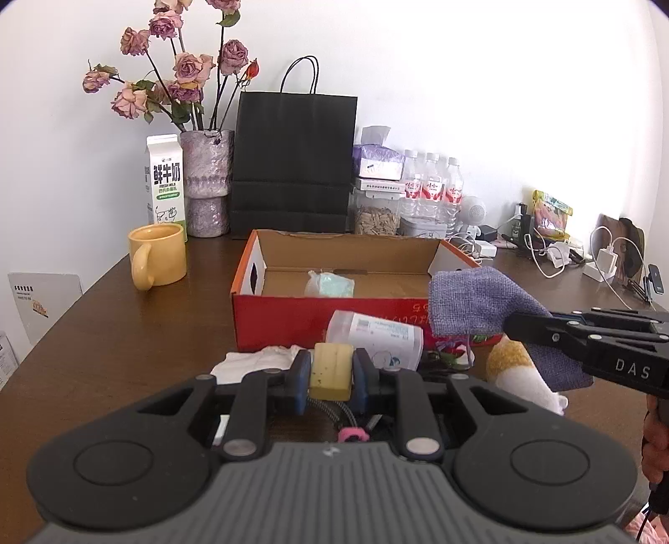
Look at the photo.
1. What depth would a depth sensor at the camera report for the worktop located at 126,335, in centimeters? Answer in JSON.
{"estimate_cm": 31.2}
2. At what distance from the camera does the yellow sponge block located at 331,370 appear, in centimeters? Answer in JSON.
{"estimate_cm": 12.9}
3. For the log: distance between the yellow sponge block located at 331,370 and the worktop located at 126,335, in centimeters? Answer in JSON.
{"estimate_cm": 30.9}
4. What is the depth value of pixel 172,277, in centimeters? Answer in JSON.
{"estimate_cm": 44.1}
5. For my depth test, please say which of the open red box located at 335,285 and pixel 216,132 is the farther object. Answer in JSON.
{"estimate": "pixel 216,132"}
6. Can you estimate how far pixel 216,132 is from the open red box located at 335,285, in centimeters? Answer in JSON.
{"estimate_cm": 43.7}
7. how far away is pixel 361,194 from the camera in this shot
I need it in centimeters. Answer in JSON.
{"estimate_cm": 64.8}
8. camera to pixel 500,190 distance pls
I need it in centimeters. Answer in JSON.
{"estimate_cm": 80.8}
